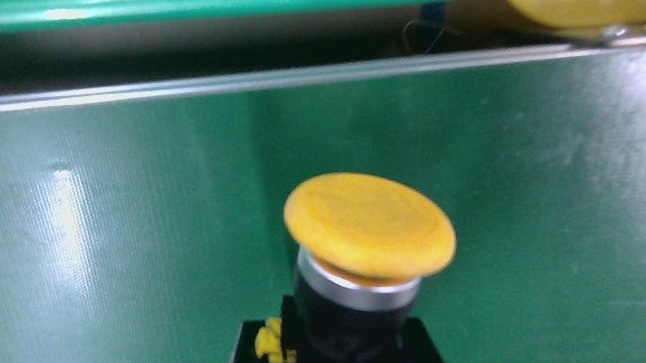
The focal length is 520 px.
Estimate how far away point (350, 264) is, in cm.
12.6
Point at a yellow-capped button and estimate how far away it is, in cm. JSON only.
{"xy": [369, 227], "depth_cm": 13.3}
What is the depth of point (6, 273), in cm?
16.9
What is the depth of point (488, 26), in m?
0.218
